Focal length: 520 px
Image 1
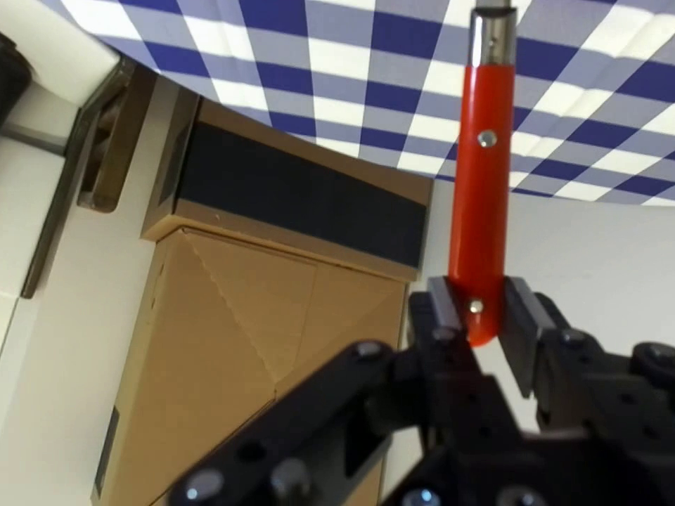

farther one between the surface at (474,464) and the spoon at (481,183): the spoon at (481,183)
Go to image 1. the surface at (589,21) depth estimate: 296 millimetres
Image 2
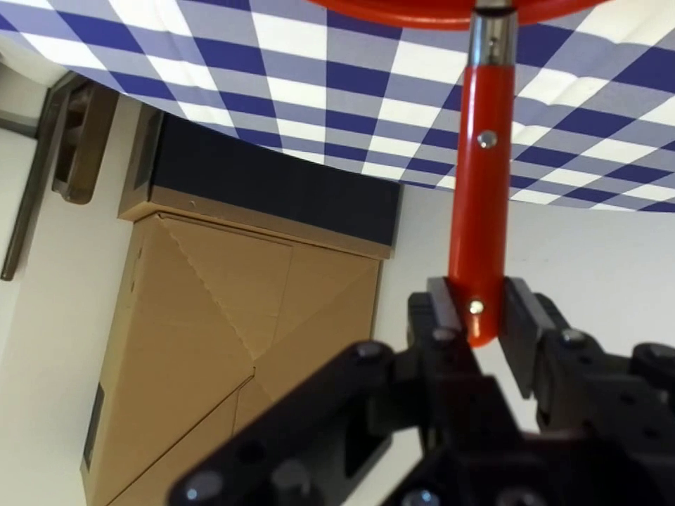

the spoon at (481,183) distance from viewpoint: 148 millimetres
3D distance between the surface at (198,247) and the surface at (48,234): 328 millimetres
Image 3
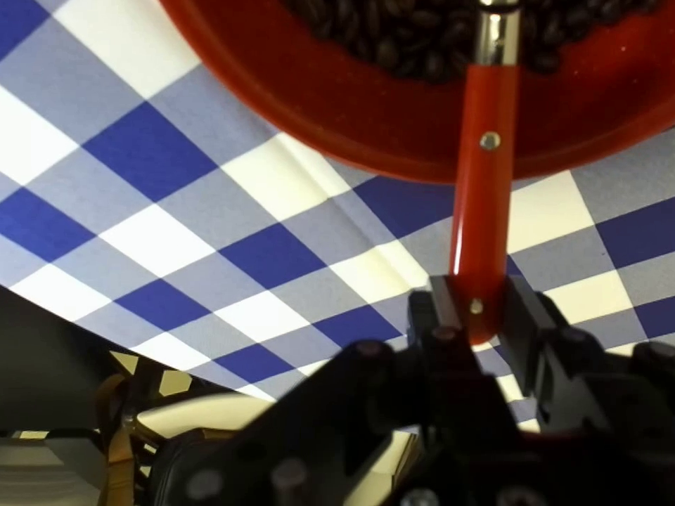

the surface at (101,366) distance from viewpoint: 1058 millimetres
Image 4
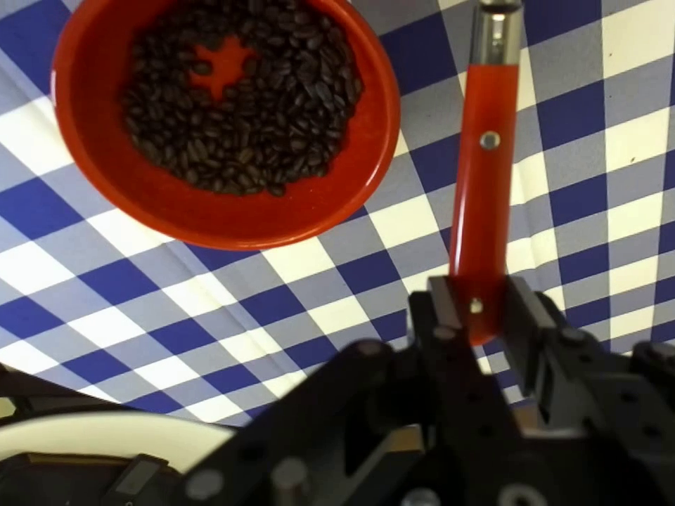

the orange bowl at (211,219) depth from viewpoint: 316 millimetres
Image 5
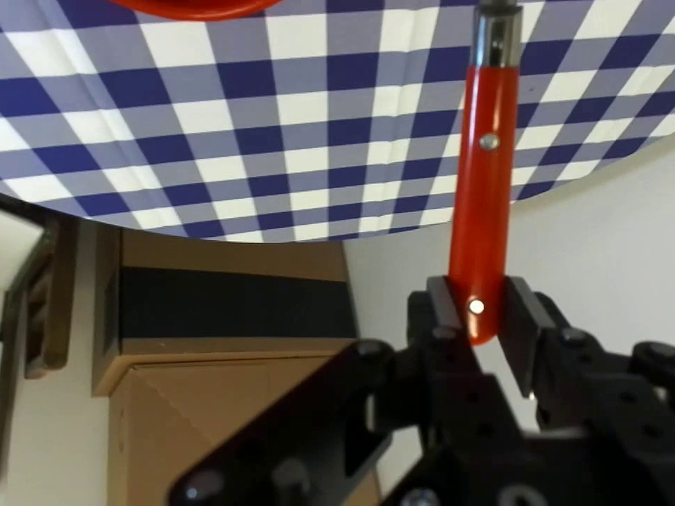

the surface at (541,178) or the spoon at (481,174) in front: the spoon at (481,174)
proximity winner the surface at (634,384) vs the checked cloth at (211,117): the surface at (634,384)
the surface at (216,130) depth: 487 millimetres
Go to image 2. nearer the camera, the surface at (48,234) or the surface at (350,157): the surface at (350,157)
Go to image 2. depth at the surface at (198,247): 1027 millimetres
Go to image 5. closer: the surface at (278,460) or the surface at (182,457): the surface at (278,460)
